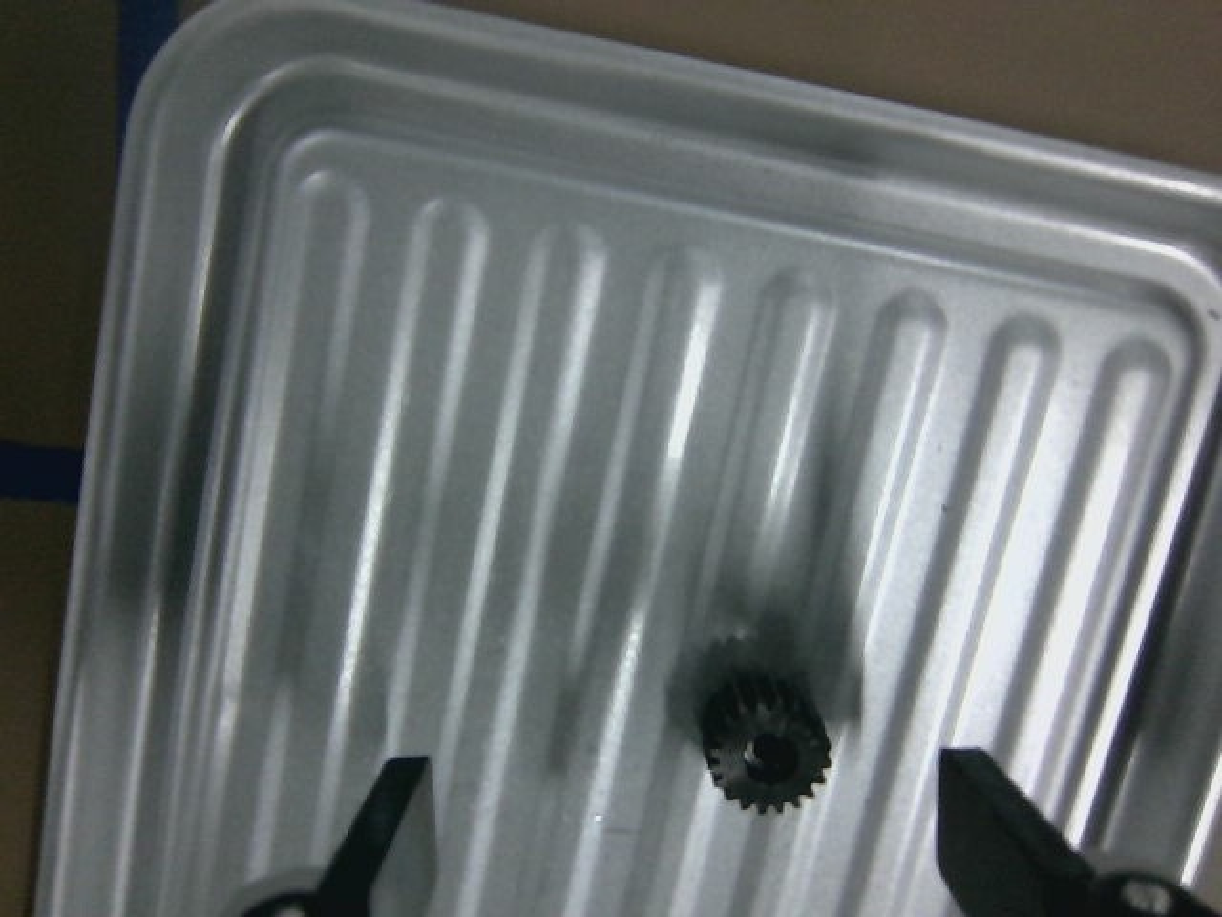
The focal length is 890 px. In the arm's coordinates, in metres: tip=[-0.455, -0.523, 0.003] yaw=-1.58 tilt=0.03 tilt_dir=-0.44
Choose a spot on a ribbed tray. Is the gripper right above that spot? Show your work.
Ribbed tray: at (174, 383)
Spot straight below the gripper: (678, 769)
Offset right in the image ≈ -0.084 m
Offset up in the image ≈ 0.073 m
Image right, in the arm's axes = (cos(yaw), sin(yaw)) = (cos(-1.58), sin(-1.58)) = (-0.009, -1.000)
Image up, in the arm's axes = (-sin(yaw), cos(yaw)) = (1.000, -0.009)
Move = offset right · image right + offset up · image up = -0.084 · (-0.009, -1.000) + 0.073 · (1.000, -0.009) = (0.074, 0.083) m
New position = tip + move = (-0.455, -0.523) + (0.074, 0.083) = (-0.381, -0.440) m
Distance to move = √(0.074² + 0.083²) = 0.111 m
Lined up (within 0.02 m)? 0.111 ≥ 0.02, so no
